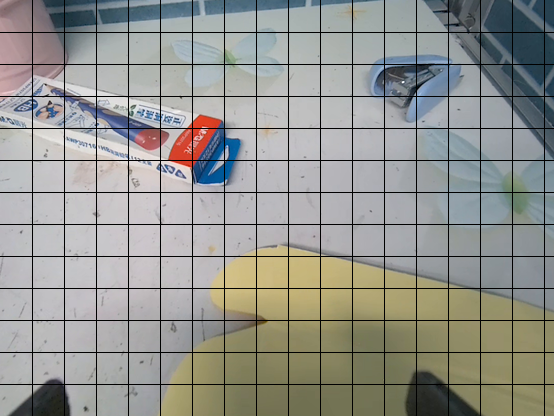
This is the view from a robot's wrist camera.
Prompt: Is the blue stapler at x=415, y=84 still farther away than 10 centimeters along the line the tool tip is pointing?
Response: Yep.

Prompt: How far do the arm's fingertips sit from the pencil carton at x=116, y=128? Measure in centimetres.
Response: About 20.4 centimeters.

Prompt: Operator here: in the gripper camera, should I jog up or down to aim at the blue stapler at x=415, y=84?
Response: Up.

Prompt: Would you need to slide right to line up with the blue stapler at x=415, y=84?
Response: Yep.

